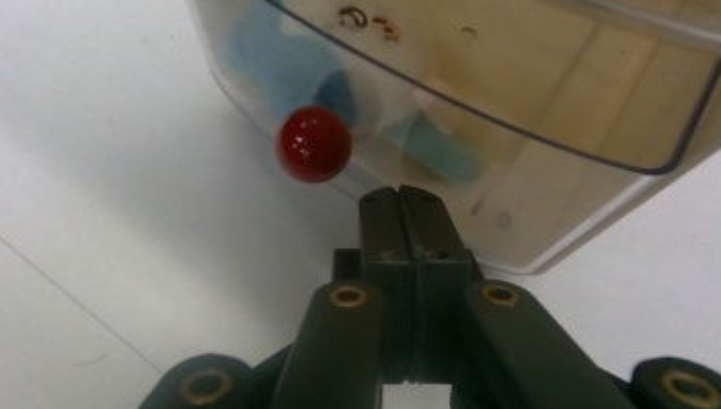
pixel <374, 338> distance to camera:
6.3 cm
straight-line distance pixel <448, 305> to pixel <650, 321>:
10.4 cm
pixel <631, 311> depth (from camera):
14.5 cm
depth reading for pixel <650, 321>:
14.4 cm
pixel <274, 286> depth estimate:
14.3 cm
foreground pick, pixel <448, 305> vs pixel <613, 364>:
Pixel <448, 305>
